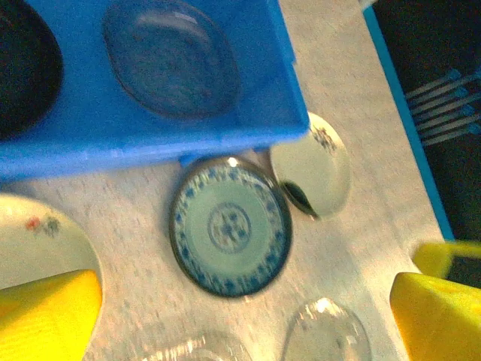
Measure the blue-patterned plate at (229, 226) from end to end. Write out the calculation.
True span ≈ 14.7 cm
Endpoints: (223, 157), (236, 296)
Span in pixels = √((236 − 223)² + (296 − 157)²) = 140 px
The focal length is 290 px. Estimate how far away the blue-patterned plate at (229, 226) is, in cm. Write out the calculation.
Depth = focal length × true span ÷ span in pixels = 290 × 14.7 ÷ 140 = 30.4 cm
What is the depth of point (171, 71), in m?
0.321
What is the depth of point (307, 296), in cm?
36.0
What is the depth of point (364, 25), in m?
0.600
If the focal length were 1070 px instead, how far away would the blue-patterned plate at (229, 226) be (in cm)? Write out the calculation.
Depth = focal length × true span ÷ span in pixels = 1070 × 14.7 ÷ 140 = 112.3 cm
